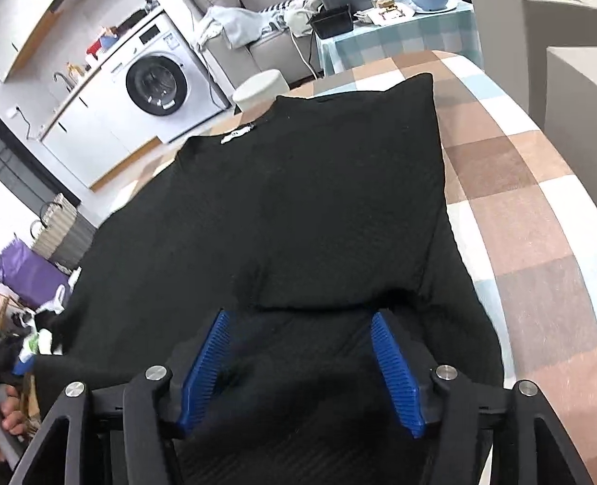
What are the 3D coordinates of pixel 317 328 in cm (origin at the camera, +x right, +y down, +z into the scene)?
(1.3, 5.8, 19.4)

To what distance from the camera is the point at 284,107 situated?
0.394m

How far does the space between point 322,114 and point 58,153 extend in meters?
3.408

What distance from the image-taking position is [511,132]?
231 mm

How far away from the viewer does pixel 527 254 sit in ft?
0.547

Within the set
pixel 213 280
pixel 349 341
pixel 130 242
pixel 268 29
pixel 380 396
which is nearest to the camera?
pixel 380 396

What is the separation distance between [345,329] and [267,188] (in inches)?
7.03

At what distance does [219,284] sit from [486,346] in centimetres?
21.9

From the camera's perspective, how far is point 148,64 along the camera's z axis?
5.453ft

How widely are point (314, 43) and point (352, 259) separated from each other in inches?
64.50

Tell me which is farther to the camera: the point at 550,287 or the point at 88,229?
the point at 88,229

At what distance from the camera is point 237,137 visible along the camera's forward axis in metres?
0.420

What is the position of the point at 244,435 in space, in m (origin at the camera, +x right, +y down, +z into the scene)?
(-0.031, 0.111, 0.142)

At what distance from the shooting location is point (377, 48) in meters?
0.858

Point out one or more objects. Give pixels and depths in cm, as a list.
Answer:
- washing machine (155, 87): 188.5 cm
- checkered tablecloth (542, 248): 16.2 cm
- black sweater (297, 209): 26.4 cm

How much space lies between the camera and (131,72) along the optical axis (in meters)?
1.692

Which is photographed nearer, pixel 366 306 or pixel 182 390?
pixel 182 390

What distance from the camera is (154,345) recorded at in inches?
10.07
